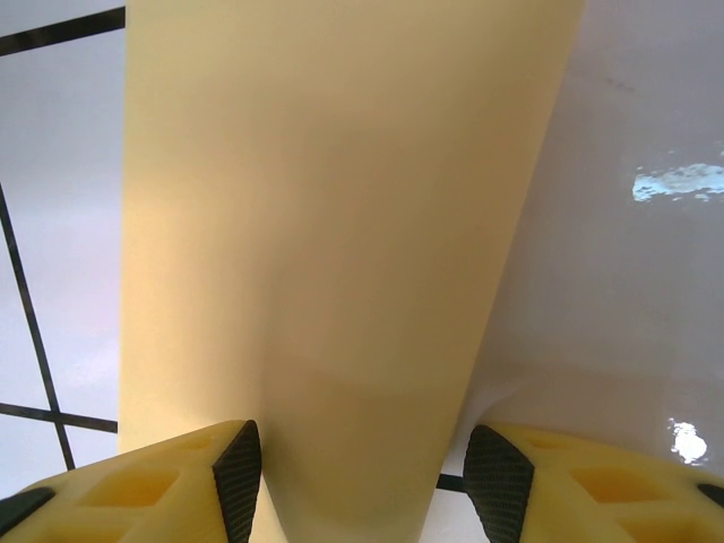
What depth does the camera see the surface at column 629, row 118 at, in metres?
Estimated at 0.067 metres.
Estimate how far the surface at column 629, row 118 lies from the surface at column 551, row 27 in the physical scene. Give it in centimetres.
Close to 1.8 centimetres.
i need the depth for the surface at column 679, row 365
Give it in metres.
The depth is 0.074 metres.
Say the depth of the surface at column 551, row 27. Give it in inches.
I'd estimate 2.7 inches.
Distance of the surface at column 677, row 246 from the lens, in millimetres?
It's 70 millimetres away.
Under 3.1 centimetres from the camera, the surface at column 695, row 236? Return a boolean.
False
